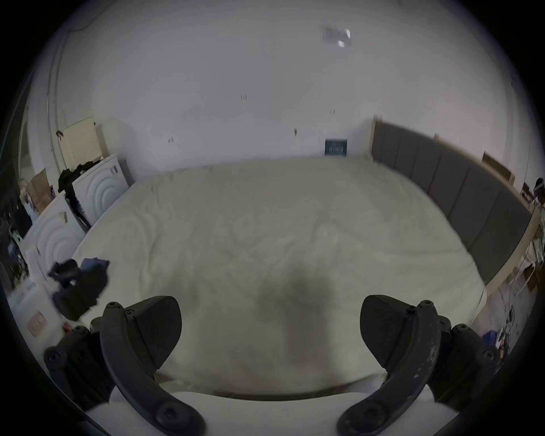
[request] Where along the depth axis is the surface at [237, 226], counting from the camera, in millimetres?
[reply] 521 millimetres
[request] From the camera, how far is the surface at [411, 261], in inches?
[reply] 13.0 inches
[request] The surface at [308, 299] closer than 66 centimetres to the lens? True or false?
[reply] true
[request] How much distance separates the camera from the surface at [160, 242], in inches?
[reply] 18.7 inches
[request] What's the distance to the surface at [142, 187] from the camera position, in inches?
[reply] 36.3 inches
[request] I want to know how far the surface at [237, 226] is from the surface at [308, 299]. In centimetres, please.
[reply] 31.9 centimetres
